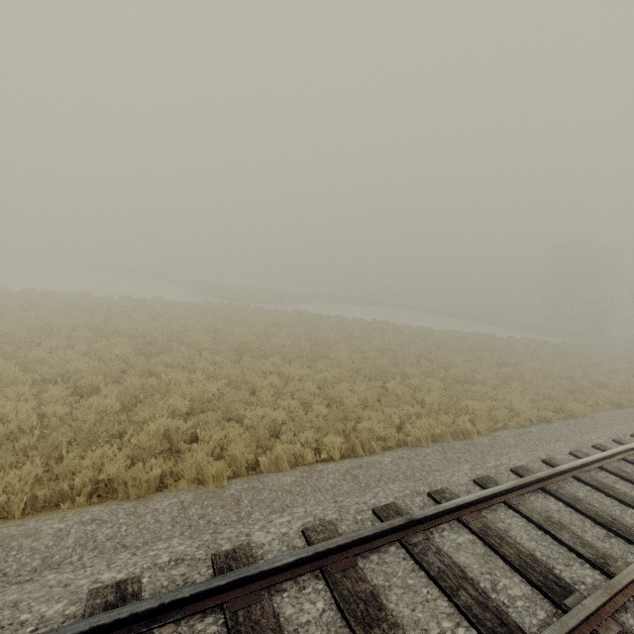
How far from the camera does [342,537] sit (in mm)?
3625

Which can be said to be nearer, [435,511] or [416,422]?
[435,511]

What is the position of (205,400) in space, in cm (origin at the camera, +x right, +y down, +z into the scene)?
(-283, 213, 806)

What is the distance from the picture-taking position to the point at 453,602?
3242 millimetres

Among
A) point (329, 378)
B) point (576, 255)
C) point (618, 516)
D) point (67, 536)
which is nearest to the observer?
point (67, 536)

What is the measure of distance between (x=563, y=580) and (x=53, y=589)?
532 centimetres

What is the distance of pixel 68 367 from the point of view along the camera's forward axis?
881 cm

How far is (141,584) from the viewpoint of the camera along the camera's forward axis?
2994 millimetres

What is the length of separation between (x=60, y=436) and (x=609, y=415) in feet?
49.7

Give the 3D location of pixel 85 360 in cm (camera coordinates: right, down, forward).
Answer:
(-716, 133, 981)

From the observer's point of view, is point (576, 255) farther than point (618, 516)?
Yes

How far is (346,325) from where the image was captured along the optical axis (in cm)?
2425

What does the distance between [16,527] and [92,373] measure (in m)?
5.40

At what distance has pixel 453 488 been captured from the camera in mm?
5191

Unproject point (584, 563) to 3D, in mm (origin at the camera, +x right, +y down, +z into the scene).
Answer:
(3385, 3109, 4004)

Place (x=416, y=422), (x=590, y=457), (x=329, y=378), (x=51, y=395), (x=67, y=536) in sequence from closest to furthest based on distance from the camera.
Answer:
(x=67, y=536), (x=590, y=457), (x=51, y=395), (x=416, y=422), (x=329, y=378)

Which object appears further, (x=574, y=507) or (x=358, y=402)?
(x=358, y=402)

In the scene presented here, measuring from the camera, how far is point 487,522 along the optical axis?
14.5ft

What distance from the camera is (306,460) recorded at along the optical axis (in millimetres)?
6352

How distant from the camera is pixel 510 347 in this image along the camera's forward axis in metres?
23.1
